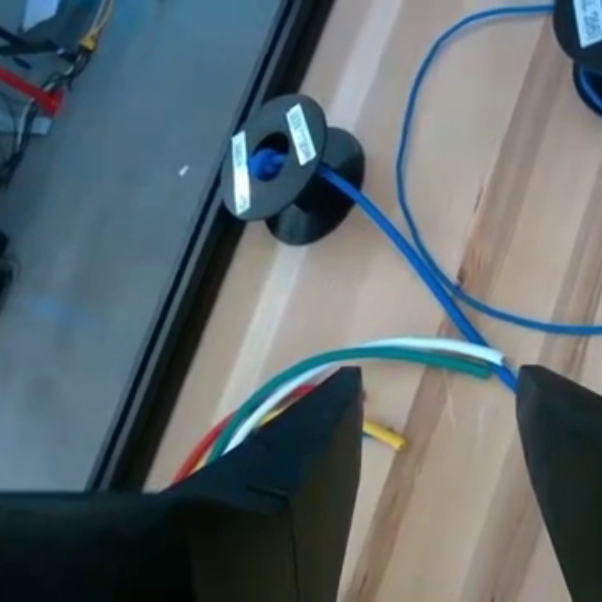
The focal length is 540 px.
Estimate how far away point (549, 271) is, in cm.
21.0
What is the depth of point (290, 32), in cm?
31.7
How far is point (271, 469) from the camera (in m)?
0.066
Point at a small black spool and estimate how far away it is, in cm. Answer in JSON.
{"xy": [291, 199], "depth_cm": 24.7}
